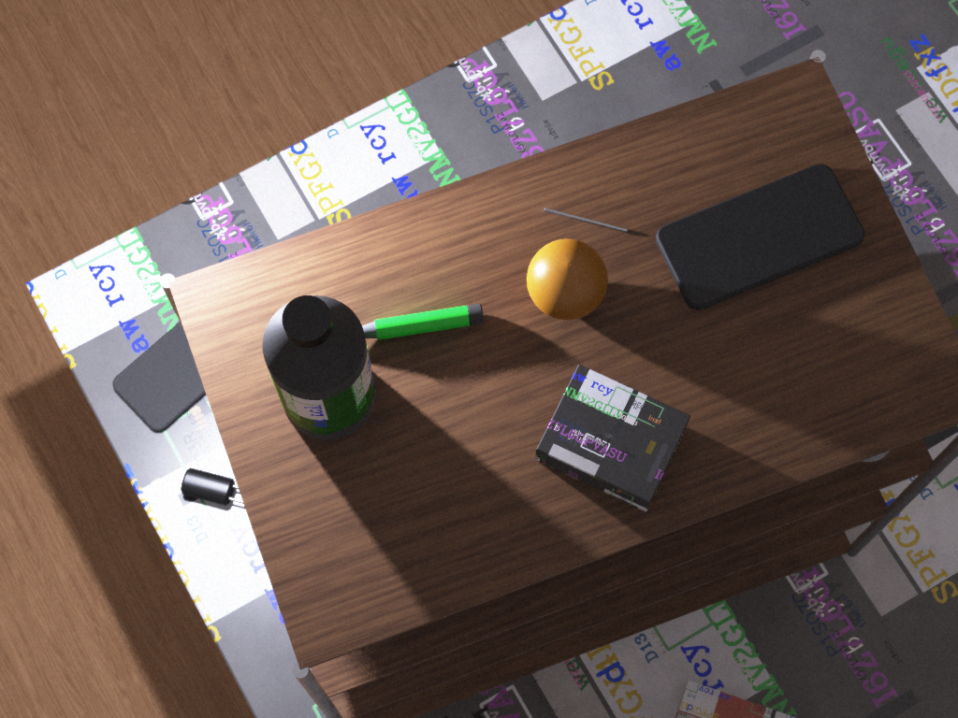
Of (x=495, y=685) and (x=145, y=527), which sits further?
(x=145, y=527)

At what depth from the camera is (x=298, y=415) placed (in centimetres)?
112.9

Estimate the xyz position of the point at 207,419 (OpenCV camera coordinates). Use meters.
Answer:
(-0.270, 0.060, 1.673)

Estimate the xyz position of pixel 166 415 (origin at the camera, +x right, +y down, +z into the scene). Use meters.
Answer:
(-0.309, 0.056, 1.666)

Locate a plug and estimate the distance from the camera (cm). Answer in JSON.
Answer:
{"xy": [209, 486], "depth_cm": 162.9}

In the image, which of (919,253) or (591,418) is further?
(919,253)

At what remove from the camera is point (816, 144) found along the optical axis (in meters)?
1.244

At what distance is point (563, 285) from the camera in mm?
1152

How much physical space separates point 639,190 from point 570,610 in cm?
40.5

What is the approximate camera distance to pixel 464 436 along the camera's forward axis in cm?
117.4

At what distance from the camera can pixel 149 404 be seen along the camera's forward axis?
1.670m

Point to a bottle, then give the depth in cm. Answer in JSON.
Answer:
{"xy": [320, 366], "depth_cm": 105.6}

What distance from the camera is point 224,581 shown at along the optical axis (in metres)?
1.622

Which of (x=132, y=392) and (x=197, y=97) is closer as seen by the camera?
(x=132, y=392)

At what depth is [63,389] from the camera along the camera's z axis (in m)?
2.385

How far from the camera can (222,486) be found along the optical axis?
5.345 feet

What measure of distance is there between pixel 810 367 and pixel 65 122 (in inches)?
63.68

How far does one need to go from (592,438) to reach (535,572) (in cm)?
9.9

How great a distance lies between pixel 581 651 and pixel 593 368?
48.7cm
